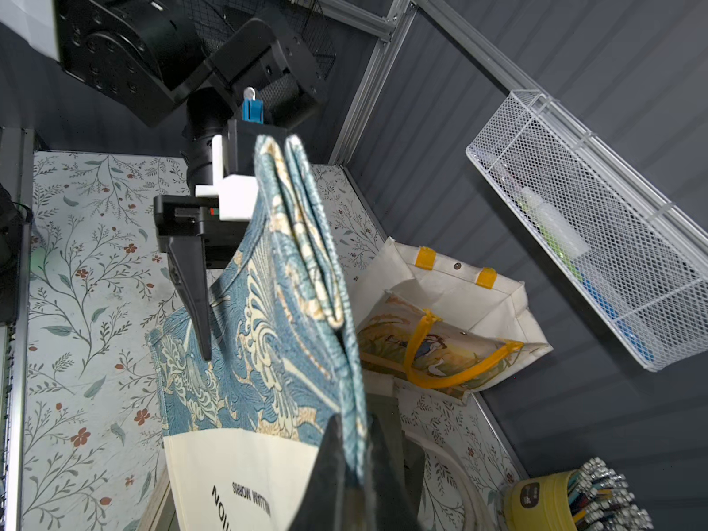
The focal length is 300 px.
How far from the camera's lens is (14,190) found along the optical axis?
20.45 inches

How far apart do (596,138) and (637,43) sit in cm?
12.0

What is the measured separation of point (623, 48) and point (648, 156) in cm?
15.3

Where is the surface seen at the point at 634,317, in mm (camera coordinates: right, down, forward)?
(359, 62, 375)

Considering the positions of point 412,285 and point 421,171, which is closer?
point 412,285

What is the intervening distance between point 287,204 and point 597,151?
0.54m

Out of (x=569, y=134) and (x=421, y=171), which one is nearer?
(x=569, y=134)

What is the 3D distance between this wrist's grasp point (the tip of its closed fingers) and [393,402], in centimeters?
45.8

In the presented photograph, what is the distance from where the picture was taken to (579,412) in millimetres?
542

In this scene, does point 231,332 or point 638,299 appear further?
point 638,299

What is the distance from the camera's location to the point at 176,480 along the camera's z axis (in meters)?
0.24

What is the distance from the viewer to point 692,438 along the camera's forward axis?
428 mm

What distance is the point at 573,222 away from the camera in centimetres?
43.6

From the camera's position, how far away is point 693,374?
1.370 feet

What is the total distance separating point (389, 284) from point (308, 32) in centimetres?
56.8

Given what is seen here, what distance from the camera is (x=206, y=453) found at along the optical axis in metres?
0.20

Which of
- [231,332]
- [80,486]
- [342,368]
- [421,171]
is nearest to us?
[342,368]

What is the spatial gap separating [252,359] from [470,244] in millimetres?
621

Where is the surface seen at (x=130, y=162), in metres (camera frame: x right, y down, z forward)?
(-0.487, -0.210, 0.652)

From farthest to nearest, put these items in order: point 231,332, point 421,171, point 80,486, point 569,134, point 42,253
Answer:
point 421,171 > point 42,253 > point 569,134 > point 80,486 > point 231,332

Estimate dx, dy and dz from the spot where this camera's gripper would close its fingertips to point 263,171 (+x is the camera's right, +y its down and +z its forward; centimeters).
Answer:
(-3.2, -7.7, 0.1)

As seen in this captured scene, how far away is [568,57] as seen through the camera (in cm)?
47.8

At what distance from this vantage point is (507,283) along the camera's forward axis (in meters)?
0.57

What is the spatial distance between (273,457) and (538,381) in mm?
630

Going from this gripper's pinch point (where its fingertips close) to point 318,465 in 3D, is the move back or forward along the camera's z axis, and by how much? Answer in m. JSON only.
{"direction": "back", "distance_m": 0.024}

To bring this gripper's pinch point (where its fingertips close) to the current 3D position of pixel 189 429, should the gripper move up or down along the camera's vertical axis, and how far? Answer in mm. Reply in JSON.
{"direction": "down", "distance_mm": 65}

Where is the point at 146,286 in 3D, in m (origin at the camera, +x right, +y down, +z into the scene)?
(-0.359, 0.034, 0.522)
